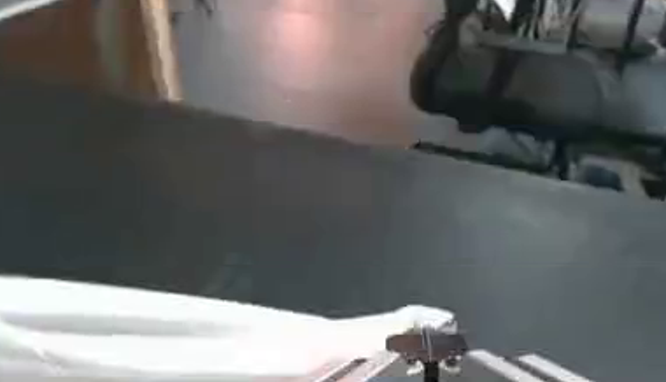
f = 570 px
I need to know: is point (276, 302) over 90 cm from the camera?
Nope.
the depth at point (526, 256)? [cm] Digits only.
42.3
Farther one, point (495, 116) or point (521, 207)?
point (495, 116)
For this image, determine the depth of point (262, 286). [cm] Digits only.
38.9
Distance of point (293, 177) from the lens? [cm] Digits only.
50.1
